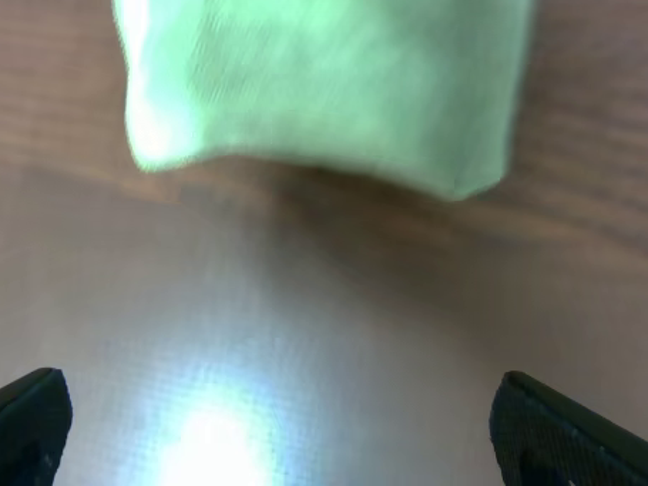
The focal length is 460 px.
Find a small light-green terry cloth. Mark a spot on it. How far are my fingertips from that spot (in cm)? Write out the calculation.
Where the fingertips would meet: pixel (271, 393), depth ≈ 9.5 cm
Small light-green terry cloth: pixel (346, 71), depth ≈ 18.7 cm
Ahead = object depth - fingertip depth = 18.7 - 9.5 = 9.2 cm
Right of the fingertips ≈ 3.0 cm
Down from the fingertips ≈ -9.8 cm
Distance = √(ahead² + right² + down²) = √(9.2² + 3.0² + (-9.8)²) = 13.8 cm
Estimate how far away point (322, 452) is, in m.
0.202
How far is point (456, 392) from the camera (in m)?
0.200
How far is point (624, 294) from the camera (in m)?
0.196
